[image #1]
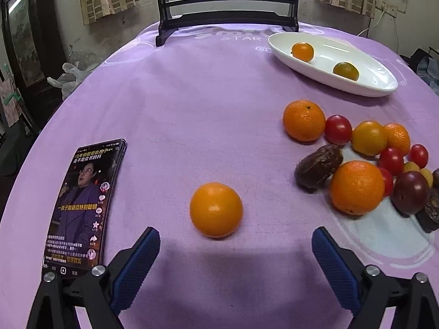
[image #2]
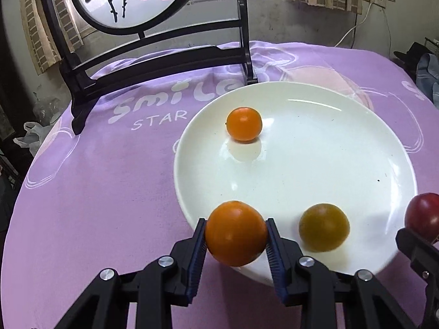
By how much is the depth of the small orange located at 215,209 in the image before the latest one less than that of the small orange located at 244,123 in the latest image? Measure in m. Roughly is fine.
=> 0.08 meters.
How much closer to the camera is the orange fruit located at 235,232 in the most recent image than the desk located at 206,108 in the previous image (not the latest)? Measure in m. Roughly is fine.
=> 0.12 meters.
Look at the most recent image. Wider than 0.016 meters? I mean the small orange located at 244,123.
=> Yep.
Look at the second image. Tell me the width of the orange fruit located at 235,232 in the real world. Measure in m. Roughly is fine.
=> 0.04 meters.
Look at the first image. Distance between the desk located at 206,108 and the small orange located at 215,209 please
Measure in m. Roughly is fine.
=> 0.14 meters.
